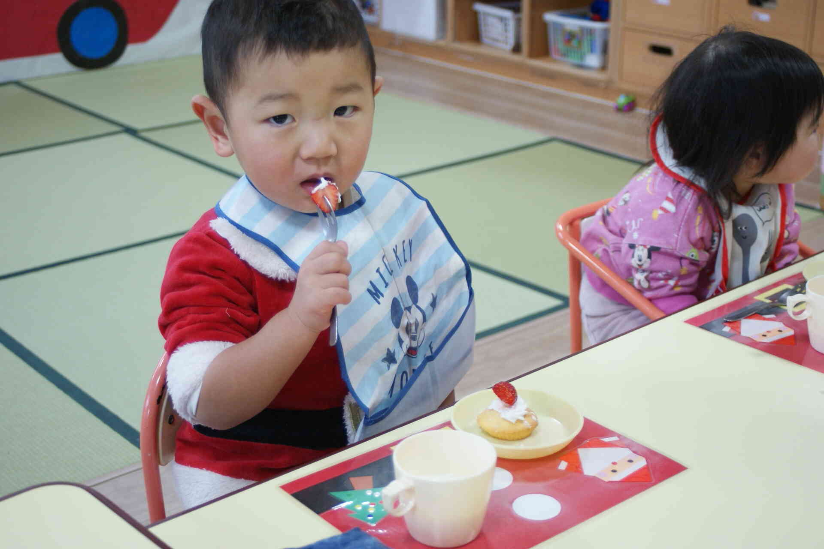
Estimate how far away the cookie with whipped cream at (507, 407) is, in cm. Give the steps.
Edges: (481, 411), (530, 435)
Real span ≈ 4.4 cm
Span in the image = sqrt((530 - 481)^2 + (435 - 411)^2) = 55 px
Focal length ≈ 950 px
Depth = focal length * real span / span in the image = 950 * 4.4 / 55 = 76.0 cm
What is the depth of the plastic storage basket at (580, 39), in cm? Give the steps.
Edges: (547, 37), (608, 37)
Real span ≈ 25.8 cm
Span in the image = 608 - 547 = 61 px
Depth = focal length * real span / span in the image = 950 * 25.8 / 61 = 401.8 cm
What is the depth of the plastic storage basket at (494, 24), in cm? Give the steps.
Edges: (509, 1), (509, 52)
Real span ≈ 23.3 cm
Span in the image = 52 - 1 = 51 px
Depth = focal length * real span / span in the image = 950 * 23.3 / 51 = 434.0 cm
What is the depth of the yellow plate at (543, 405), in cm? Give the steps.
Edges: (450, 422), (583, 422)
Real span ≈ 10.9 cm
Span in the image = 583 - 450 = 133 px
Depth = focal length * real span / span in the image = 950 * 10.9 / 133 = 77.9 cm
